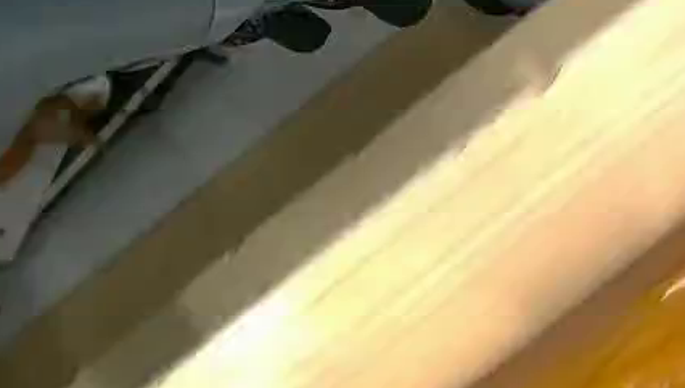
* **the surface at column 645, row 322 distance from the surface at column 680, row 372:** 23mm
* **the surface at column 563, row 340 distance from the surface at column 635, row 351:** 29mm
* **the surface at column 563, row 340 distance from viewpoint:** 281mm
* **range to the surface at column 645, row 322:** 269mm
